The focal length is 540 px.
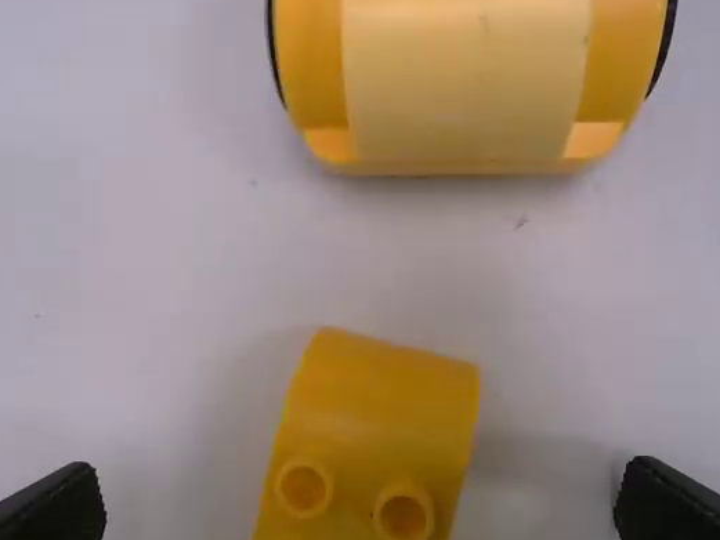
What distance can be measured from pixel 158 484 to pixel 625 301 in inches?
3.98

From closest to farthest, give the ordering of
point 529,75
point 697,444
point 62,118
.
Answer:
point 529,75 < point 697,444 < point 62,118

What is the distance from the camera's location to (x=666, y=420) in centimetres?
9.8

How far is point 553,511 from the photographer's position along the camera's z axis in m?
0.10

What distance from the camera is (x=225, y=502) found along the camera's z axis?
0.358ft

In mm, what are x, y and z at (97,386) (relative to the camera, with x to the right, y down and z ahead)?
(-57, 25, 115)

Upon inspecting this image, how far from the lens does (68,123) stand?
0.12 metres

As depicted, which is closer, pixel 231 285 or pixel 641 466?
pixel 641 466

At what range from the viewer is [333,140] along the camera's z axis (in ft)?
0.30

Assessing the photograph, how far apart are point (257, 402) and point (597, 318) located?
0.225 ft

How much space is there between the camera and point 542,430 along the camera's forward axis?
101 millimetres

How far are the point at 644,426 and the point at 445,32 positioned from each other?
78mm

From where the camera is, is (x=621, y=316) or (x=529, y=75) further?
(x=621, y=316)

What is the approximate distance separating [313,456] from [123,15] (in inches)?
4.04

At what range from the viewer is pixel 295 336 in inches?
4.31

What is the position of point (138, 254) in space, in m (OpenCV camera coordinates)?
(-0.048, -0.003, 0.116)

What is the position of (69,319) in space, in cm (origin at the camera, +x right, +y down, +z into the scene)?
(-6.4, 1.1, 11.7)

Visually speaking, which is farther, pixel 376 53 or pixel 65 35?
pixel 65 35

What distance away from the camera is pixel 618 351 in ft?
0.33

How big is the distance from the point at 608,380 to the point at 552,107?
53 mm

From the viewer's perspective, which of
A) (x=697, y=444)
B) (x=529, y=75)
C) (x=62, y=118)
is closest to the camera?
(x=529, y=75)

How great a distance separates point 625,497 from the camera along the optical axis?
9.1 centimetres
